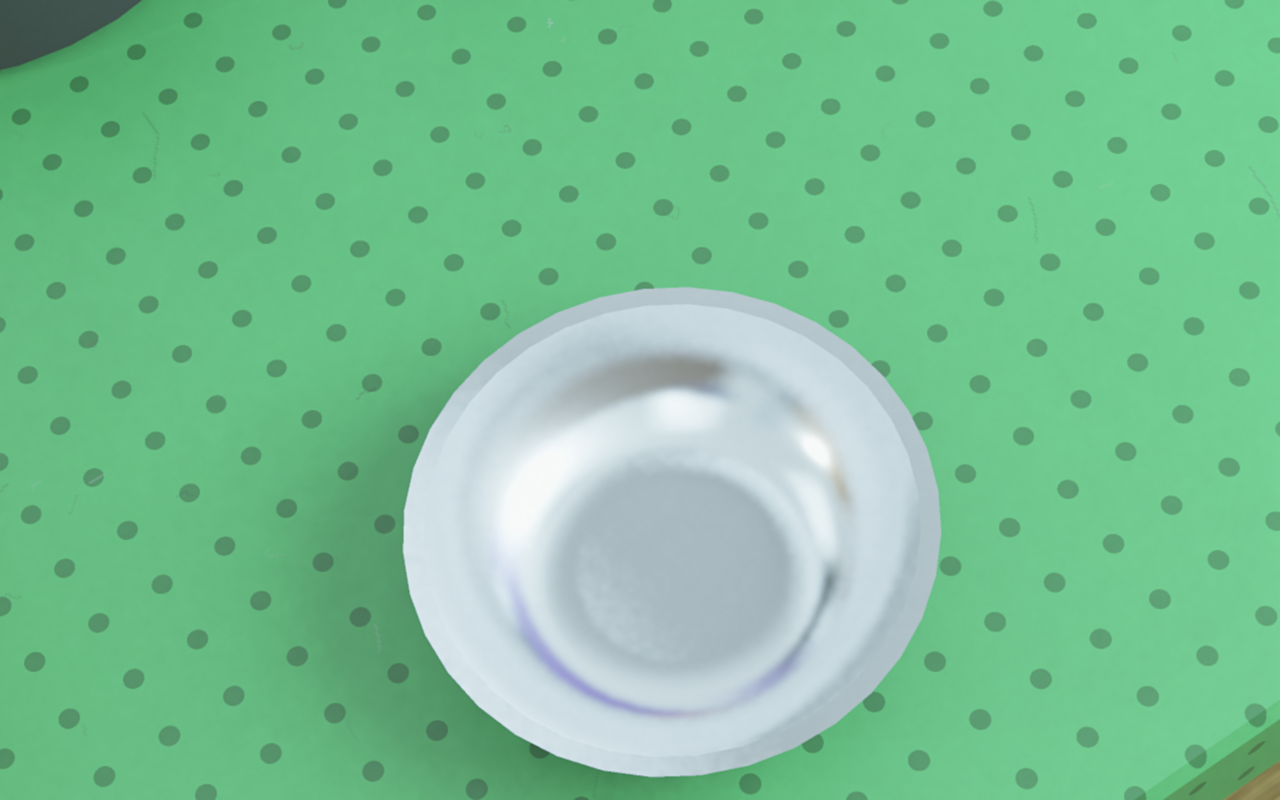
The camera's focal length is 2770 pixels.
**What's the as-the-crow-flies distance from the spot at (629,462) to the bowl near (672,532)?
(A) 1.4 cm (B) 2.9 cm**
(A)

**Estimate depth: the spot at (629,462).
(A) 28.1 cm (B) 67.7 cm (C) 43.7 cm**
(C)

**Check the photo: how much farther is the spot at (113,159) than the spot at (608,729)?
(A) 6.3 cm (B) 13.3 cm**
(A)

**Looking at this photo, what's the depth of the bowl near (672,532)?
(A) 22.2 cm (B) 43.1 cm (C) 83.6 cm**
(B)

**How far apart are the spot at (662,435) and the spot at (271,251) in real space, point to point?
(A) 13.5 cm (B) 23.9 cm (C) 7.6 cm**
(C)

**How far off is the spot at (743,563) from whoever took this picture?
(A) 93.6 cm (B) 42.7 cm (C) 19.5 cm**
(B)

